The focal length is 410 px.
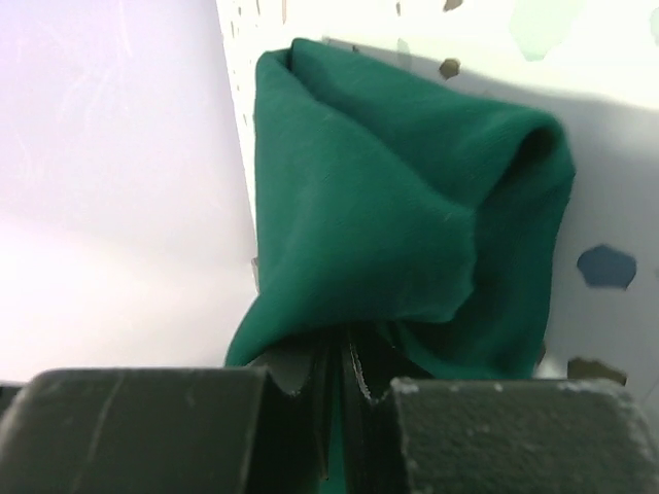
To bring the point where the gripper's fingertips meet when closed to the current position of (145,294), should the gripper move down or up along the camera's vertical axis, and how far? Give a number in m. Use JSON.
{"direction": "down", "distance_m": 0.057}

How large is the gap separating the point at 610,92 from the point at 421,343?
0.085 metres

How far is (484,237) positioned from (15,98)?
62.5cm

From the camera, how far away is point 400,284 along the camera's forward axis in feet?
0.348

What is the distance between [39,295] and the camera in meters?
0.650

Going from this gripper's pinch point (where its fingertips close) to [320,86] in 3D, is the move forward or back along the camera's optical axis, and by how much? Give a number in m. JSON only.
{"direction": "forward", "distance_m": 0.032}

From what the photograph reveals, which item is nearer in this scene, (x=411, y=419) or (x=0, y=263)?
(x=411, y=419)

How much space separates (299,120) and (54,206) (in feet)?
1.955

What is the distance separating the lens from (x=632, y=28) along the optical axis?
0.082 metres

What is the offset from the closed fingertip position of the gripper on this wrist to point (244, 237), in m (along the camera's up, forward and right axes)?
(0.048, 0.596, -0.170)

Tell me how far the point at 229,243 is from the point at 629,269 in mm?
697

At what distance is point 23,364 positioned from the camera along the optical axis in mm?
702

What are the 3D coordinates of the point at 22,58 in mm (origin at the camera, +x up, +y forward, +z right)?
(239, 490, -386)

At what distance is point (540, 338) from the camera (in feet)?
0.407

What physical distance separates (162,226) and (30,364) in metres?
0.350

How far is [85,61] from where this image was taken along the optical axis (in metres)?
0.514

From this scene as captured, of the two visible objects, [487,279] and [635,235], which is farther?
[487,279]

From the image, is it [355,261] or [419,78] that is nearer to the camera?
[355,261]

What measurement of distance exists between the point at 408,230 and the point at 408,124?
0.043 meters

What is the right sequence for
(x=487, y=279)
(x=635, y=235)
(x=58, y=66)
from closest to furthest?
(x=635, y=235) → (x=487, y=279) → (x=58, y=66)

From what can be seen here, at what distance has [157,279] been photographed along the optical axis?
2.365ft

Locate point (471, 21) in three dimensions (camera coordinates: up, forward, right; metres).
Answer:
(0.071, 0.122, 0.040)

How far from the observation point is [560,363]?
0.403 feet

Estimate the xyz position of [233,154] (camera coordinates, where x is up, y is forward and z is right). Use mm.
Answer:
(160, 654, -169)

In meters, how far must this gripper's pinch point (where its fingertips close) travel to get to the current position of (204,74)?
0.540

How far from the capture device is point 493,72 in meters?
0.119

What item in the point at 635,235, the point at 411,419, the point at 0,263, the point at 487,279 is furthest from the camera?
the point at 0,263
